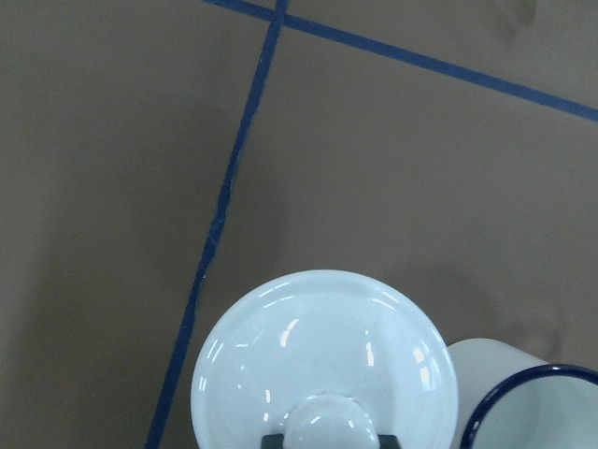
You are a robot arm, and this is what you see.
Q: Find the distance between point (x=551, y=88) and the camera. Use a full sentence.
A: Point (x=551, y=88) is at a depth of 338 millimeters.
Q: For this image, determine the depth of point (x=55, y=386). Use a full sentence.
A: Looking through the camera, point (x=55, y=386) is about 312 millimeters away.
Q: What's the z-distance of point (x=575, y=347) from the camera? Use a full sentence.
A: The range from the camera to point (x=575, y=347) is 330 millimeters.
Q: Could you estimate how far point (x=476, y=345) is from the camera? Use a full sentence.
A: From the viewpoint of this photo, point (x=476, y=345) is 310 millimeters away.
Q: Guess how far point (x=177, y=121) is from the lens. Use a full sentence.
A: The image puts point (x=177, y=121) at a depth of 325 millimeters.
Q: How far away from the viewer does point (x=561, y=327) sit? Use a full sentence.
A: In this image, the depth of point (x=561, y=327) is roughly 330 millimeters.
